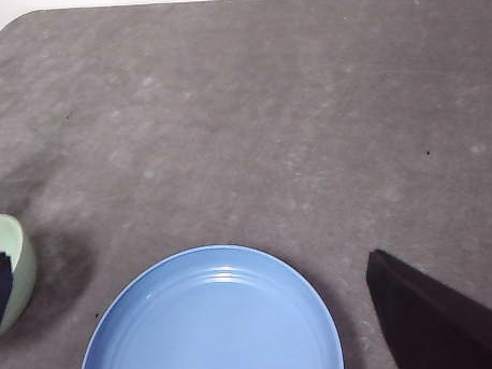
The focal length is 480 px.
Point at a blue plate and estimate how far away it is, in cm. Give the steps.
Location: (219, 328)
Opposite edges: (97, 327), (334, 327)
Size in the image = 334 - 97 = 237 px
True size ~ 18.9 cm
Depth = focal length * true size / size in the image = 480 * 18.9 / 237 = 38.3 cm
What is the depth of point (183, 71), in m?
0.68
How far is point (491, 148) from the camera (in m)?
0.44
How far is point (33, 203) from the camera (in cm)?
57.7
